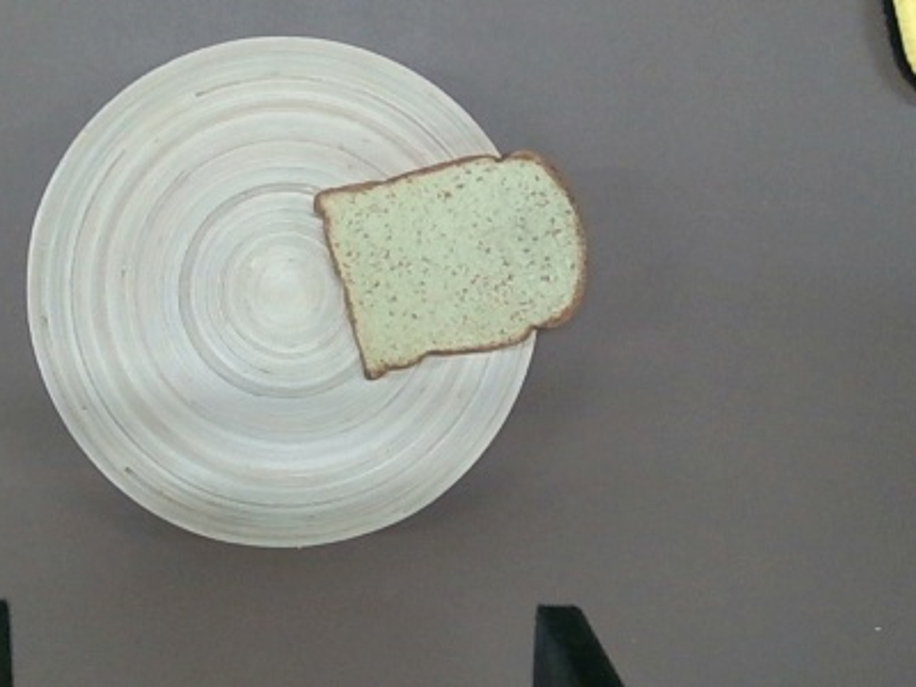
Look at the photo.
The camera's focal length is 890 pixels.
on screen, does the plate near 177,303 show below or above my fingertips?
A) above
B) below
A) above
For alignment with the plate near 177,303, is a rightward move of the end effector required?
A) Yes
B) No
B) No
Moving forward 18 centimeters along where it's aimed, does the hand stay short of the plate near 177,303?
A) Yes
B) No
A) Yes
